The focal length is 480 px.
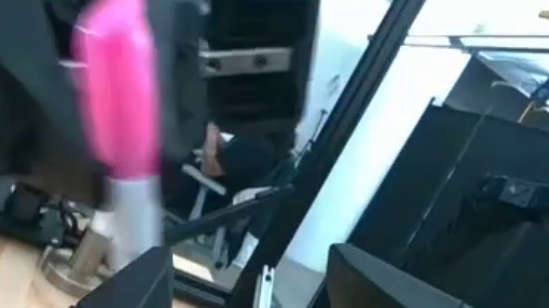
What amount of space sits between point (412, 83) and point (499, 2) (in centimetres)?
81.0

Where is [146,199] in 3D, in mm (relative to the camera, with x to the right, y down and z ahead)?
(-29, 10, 104)

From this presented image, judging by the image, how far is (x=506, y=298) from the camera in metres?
1.984

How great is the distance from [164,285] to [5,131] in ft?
0.219

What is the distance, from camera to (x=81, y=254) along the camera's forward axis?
0.594 m

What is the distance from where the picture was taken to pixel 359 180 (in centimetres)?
374.9

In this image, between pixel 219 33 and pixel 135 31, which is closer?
pixel 135 31

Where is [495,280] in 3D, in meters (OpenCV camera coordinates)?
(0.898, 0.526, 2.060)

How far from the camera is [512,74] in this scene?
3.927 metres

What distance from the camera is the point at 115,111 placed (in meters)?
0.094

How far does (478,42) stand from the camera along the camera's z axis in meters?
3.272

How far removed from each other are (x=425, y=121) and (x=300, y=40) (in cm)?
302.6

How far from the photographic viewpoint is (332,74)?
4.079m

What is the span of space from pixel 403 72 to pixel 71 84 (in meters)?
3.877

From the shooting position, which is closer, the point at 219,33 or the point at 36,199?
the point at 219,33

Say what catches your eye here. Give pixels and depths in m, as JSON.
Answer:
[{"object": "marker", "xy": [117, 80], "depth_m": 0.092}]

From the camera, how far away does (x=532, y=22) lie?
9.531 feet

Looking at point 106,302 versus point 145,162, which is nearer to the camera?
point 106,302
